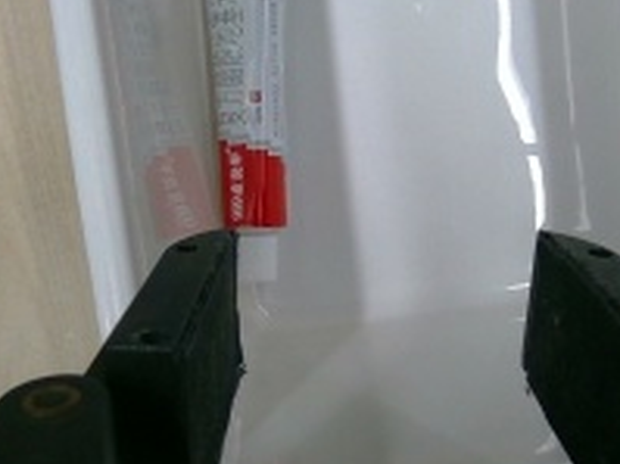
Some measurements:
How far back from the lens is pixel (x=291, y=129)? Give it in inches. roughly 9.5 inches
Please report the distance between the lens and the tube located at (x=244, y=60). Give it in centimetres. roughly 22.2 centimetres
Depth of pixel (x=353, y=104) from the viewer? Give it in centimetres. roughly 24.2 centimetres
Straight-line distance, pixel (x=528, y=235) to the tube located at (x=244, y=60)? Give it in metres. roughly 0.120 metres
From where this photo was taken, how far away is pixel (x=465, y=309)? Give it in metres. roughly 0.248 metres
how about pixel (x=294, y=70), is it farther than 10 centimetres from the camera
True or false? true
